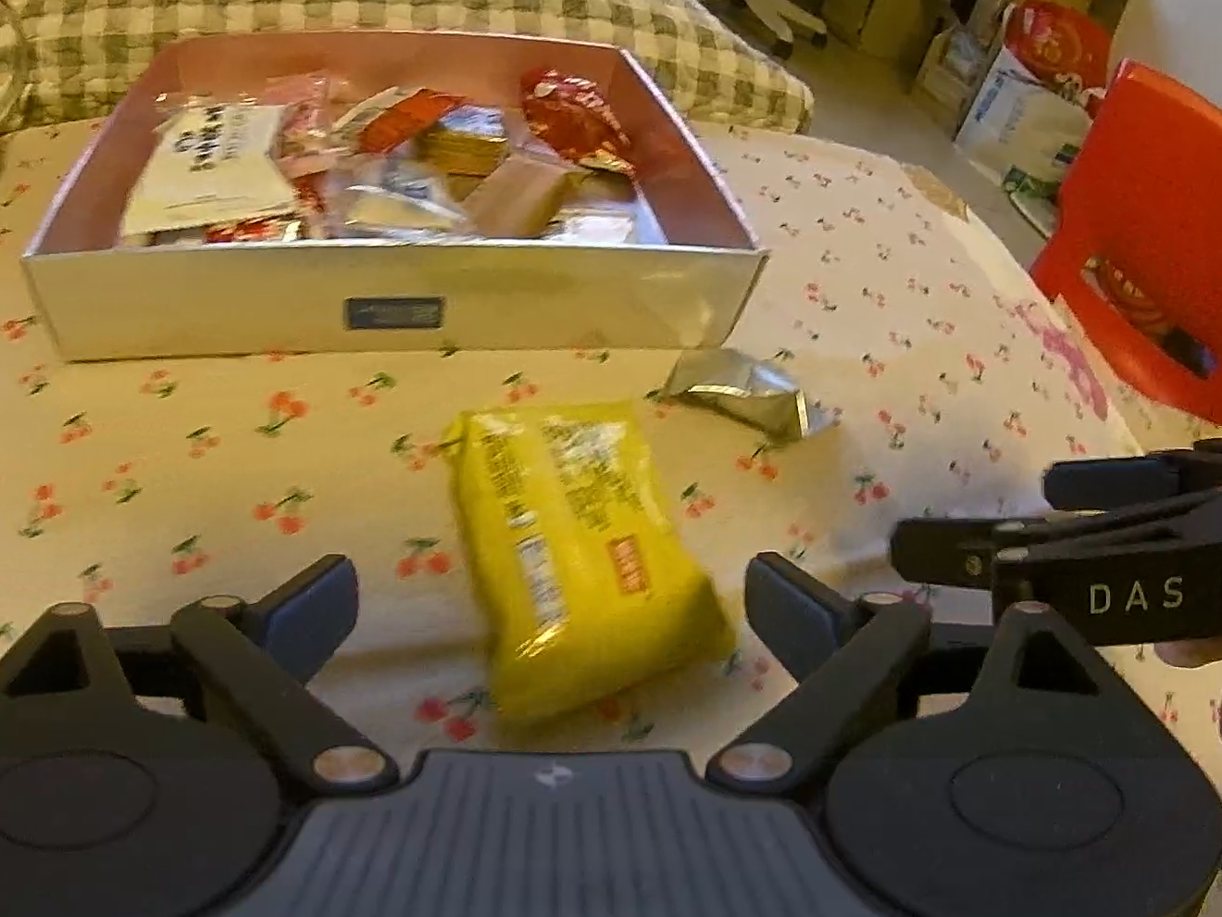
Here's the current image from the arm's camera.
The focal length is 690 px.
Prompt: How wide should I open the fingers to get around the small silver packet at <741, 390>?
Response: 0.8 inches

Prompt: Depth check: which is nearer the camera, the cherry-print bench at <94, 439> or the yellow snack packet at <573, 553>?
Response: the yellow snack packet

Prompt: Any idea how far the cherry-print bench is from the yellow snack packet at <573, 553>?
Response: 5.5 inches

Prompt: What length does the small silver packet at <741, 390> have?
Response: 1.8 inches

